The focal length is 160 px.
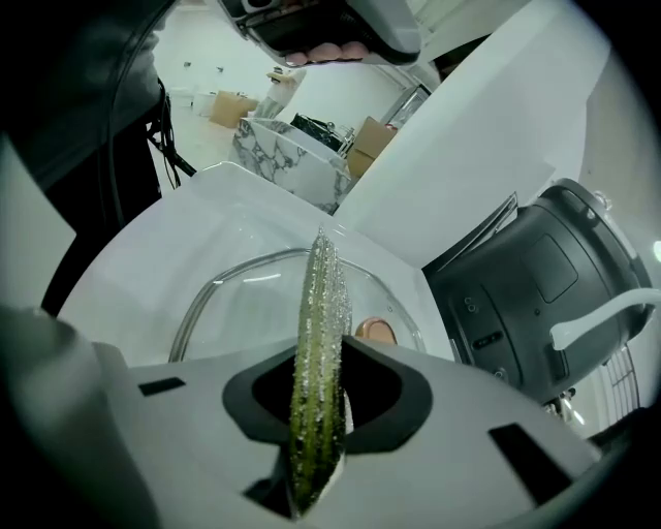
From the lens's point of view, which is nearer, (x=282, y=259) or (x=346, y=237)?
(x=282, y=259)

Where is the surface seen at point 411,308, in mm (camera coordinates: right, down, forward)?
(153, 93, 271)

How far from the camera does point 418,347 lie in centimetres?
21.3

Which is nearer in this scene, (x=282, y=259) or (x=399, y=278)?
(x=282, y=259)

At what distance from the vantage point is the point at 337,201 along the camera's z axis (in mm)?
607

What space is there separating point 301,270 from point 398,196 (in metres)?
0.23

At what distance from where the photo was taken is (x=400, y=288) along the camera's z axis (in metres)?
0.29

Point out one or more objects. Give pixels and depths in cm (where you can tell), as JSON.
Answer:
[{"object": "wet green scouring sponge", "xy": [316, 340], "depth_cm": 6.9}, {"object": "dark appliance", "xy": [527, 278]}, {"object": "lid", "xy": [239, 301], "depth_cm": 13.6}, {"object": "knob", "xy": [375, 332], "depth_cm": 10.9}]

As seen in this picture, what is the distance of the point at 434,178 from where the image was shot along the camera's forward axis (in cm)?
24.2

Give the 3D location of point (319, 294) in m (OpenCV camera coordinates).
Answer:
(-0.007, 0.020, 0.087)

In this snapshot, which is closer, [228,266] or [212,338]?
[212,338]

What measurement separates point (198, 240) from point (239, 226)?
5.3 cm

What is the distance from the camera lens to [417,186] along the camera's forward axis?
0.26 meters

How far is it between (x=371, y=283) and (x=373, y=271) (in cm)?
2.9

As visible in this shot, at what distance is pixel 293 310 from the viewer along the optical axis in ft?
0.54

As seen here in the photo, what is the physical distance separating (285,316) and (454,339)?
20.19 inches

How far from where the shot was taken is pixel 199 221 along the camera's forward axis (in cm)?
14.5

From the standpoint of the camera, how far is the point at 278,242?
201mm
